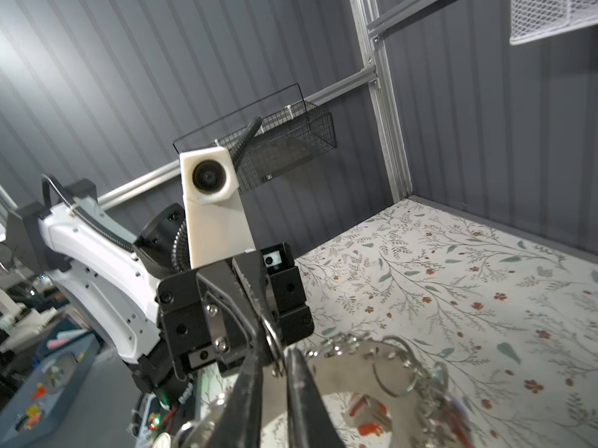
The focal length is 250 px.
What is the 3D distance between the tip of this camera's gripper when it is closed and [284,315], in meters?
0.089

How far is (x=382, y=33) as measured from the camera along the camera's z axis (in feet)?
2.227

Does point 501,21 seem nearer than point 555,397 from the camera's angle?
No

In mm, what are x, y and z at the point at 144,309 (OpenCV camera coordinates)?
(-185, 96, 286)

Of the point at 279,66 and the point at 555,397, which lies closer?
the point at 555,397

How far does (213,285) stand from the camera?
0.140 meters

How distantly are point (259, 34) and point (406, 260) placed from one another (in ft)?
2.074

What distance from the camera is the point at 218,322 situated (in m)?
0.156

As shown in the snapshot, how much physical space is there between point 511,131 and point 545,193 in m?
0.125

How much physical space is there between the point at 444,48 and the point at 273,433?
75.7cm

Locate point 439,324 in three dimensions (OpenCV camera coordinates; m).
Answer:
(0.235, 0.160, 0.456)

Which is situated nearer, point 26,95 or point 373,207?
point 26,95

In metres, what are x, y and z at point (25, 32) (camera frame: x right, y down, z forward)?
(-0.587, -0.386, 0.474)

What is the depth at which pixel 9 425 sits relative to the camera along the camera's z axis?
22.45 inches

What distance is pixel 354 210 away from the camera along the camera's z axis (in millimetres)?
875

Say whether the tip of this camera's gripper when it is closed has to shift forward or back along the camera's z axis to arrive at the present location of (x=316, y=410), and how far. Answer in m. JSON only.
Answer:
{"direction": "back", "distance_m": 0.027}

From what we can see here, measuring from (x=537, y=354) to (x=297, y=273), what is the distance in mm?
391

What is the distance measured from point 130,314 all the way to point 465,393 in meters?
0.509

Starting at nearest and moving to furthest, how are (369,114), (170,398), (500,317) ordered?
(500,317) → (170,398) → (369,114)

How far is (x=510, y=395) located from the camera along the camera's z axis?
13.79 inches

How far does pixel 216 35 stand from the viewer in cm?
59.3

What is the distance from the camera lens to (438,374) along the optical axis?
39.2 cm

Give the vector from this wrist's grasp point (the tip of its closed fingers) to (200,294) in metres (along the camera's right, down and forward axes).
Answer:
(-0.053, -0.006, 0.063)

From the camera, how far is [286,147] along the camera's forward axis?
67.7cm

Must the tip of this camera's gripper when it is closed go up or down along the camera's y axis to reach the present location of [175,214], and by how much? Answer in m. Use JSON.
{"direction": "up", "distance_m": 0.057}

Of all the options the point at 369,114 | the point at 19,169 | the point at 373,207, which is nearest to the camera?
the point at 19,169

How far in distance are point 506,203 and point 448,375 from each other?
1.318ft
